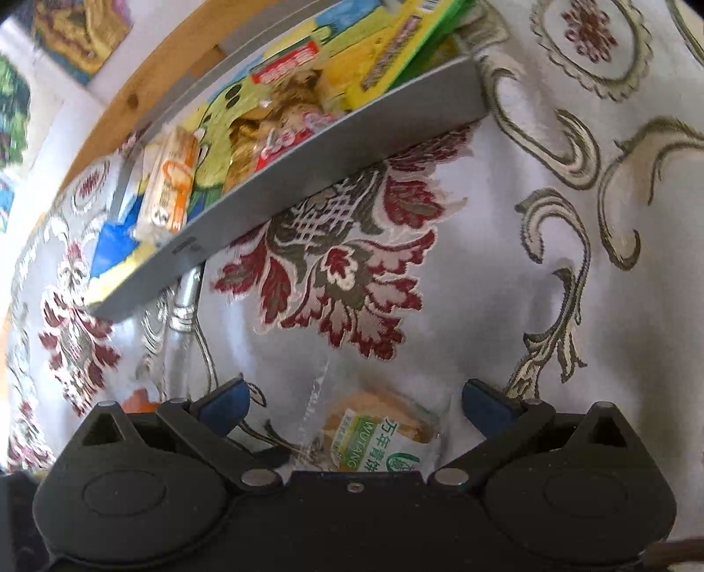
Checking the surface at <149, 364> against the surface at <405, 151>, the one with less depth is the surface at <405, 151>.
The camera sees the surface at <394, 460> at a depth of 13 centimeters.
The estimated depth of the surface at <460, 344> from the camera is 13 centimeters.
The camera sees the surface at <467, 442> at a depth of 13 centimeters.
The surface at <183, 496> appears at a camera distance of 4 centimeters.
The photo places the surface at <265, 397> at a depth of 18 centimeters.
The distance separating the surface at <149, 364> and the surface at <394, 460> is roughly 25 centimeters.
